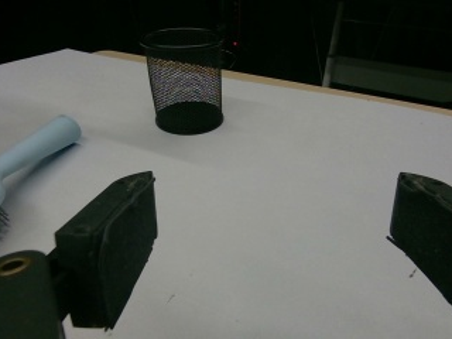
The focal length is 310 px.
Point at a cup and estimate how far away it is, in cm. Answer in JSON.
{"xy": [184, 48], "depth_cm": 29.3}
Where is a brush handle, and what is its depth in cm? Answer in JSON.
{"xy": [58, 133], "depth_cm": 29.5}
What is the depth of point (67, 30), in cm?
134.5
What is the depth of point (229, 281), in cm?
19.5
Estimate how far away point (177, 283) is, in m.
0.193
